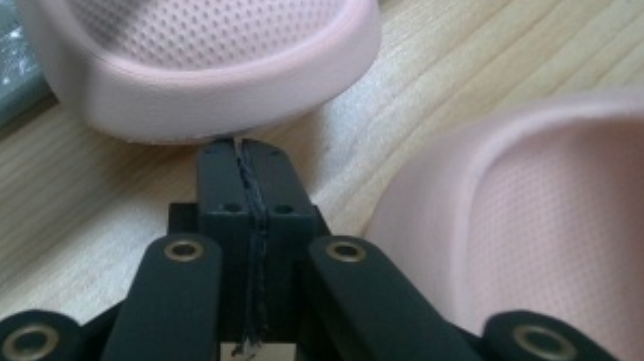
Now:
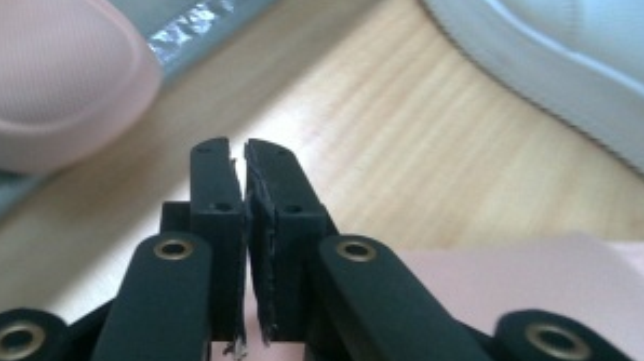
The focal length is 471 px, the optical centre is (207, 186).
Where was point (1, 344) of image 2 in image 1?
on the gripper
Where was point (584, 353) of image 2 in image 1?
on the gripper
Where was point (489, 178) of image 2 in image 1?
out of view
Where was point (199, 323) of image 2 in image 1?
on the gripper
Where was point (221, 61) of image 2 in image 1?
out of view
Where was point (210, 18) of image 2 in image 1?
out of view
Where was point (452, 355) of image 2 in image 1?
on the gripper
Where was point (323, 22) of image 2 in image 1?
out of view
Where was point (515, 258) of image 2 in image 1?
out of view
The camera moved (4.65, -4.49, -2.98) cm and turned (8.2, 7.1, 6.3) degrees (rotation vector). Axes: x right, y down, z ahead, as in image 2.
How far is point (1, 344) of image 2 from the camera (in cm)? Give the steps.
Match in image 1: it moves with the camera, so can't triangulate
Estimated depth: about 5.9 cm
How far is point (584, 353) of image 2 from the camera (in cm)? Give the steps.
Match in image 1: it moves with the camera, so can't triangulate
Estimated depth: about 5.7 cm
